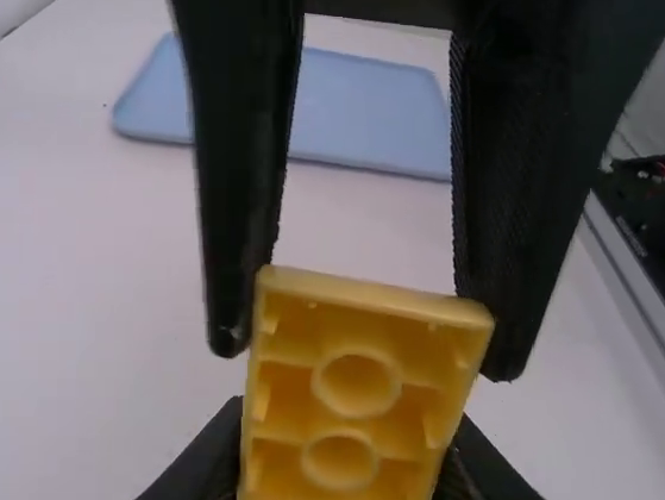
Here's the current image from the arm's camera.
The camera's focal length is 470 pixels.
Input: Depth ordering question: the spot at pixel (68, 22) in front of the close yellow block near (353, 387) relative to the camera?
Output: No
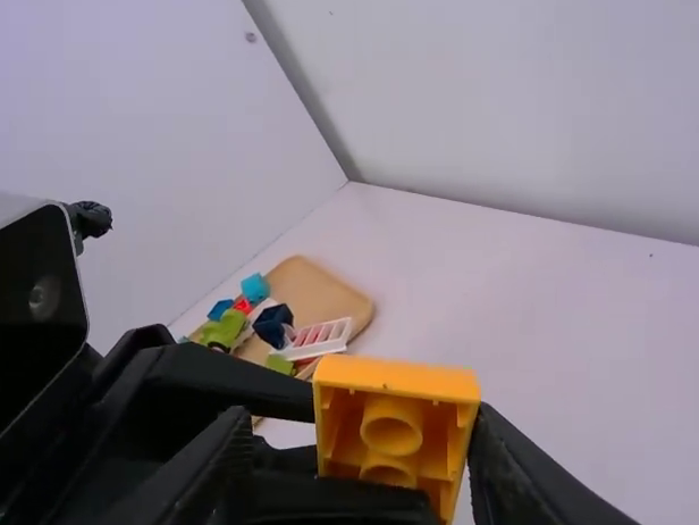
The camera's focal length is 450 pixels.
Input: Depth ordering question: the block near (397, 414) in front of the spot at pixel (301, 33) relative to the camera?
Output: Yes
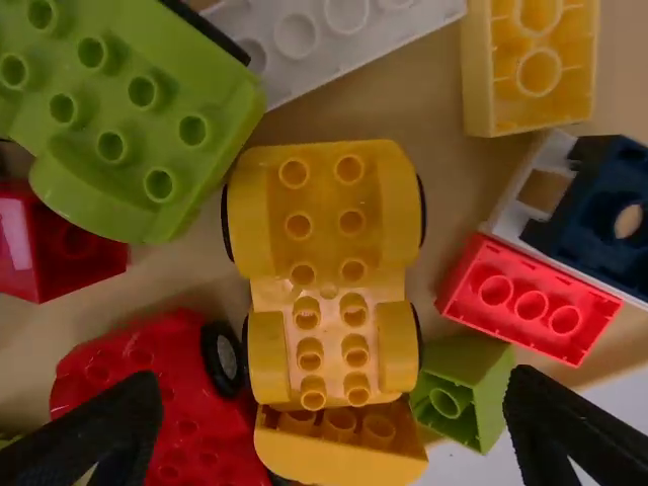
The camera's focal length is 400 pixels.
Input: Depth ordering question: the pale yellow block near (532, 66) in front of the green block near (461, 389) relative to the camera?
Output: Yes
